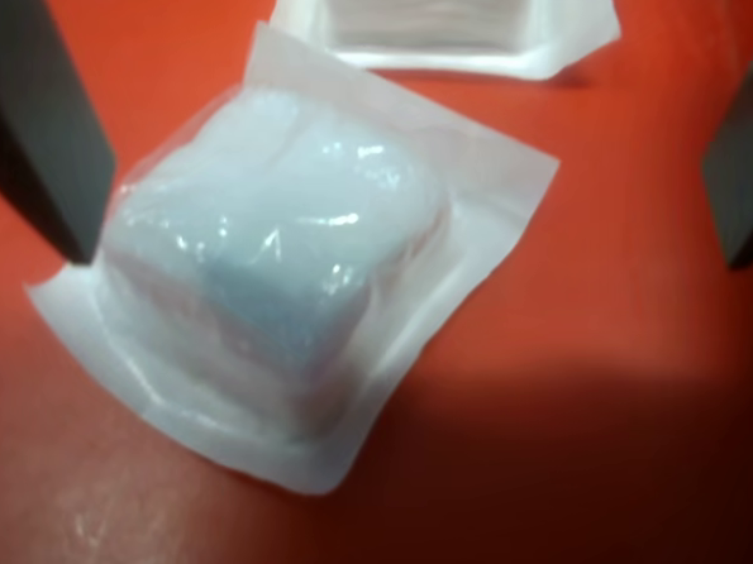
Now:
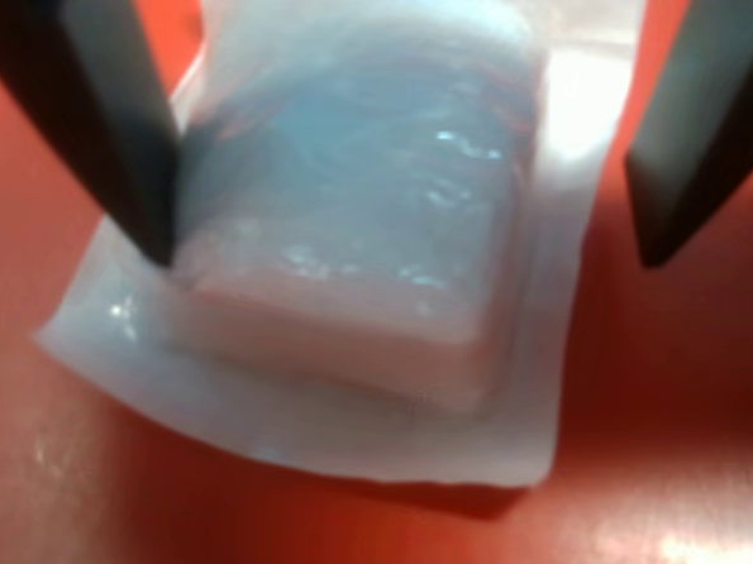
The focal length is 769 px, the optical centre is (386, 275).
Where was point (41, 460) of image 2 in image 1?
[81, 534]
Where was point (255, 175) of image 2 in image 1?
[246, 311]
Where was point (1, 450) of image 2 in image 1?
[50, 527]
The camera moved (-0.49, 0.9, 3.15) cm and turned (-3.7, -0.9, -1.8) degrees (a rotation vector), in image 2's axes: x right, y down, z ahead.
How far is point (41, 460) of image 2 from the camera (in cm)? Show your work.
In image 1: (81, 534)
Lens distortion: small
Without the rotation = (81, 534) rotated by (3.7, 0.9, 1.8) degrees = (93, 469)
Disparity in x = 93 − 41 = 52 px
Pixels from centre = 93 − 386 = -293 px
Depth = (focal length × move right − pixels from centre × move ahead) / disparity = (769 × (-0.49) − (-293) × 3.15) / 52 = (-376.81 − (-922.95)) / 52 = 546.14 / 52 = 10.5 cm
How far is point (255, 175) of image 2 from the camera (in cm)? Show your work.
In image 1: (246, 311)
Lens distortion: small
Without the rotation = (246, 311) rotated by (3.7, 0.9, 1.8) degrees = (258, 257)
Disparity in y = 257 − 175 = 82 px
Pixels from centre = 257 − 275 = -18 px
Depth = (focal length × move down − pixels from centre × move ahead) / disparity = (769 × 0.9 − (-18) × 3.15) / 82 = (692.1 − (-56.7)) / 82 = 748.8 / 82 = 9.1 cm
